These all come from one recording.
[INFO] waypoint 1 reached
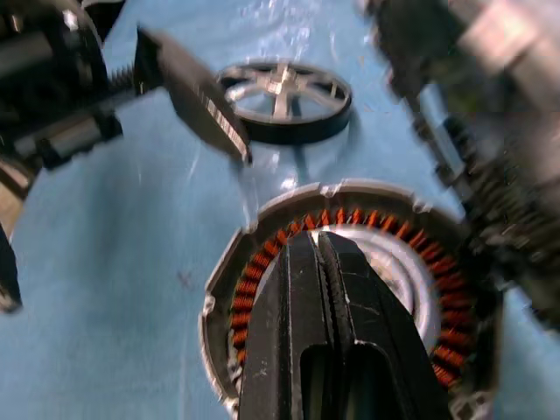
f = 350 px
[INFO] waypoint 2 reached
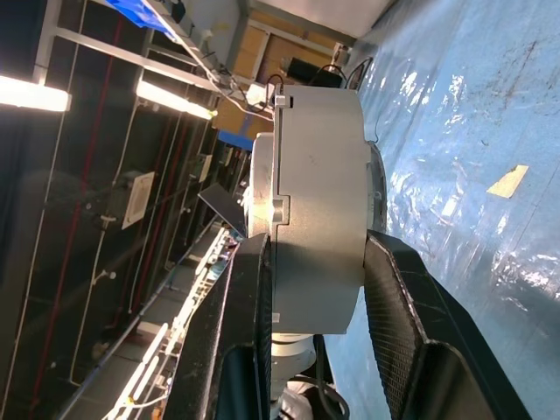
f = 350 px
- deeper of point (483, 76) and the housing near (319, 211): point (483, 76)
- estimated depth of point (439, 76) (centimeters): 42
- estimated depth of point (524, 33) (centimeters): 28
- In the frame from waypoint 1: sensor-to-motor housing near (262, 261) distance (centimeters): 13
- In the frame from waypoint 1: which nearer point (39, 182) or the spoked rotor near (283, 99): spoked rotor near (283, 99)
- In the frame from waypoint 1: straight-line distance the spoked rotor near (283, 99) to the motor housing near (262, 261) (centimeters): 10
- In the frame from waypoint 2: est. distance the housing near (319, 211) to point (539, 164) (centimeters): 20
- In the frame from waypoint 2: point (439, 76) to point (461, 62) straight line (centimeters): 5
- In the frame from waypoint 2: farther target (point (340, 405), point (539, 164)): point (340, 405)
